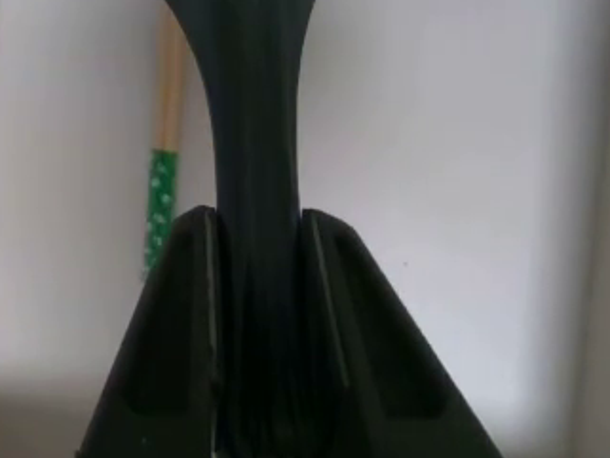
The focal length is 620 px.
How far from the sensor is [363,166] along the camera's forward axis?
0.341 m

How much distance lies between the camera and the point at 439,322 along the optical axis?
0.345m

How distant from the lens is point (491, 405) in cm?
34.2

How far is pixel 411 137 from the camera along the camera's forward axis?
343 millimetres

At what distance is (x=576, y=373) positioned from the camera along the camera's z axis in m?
0.335

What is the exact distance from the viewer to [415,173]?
345mm

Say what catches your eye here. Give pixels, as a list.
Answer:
- spoon (246, 113)
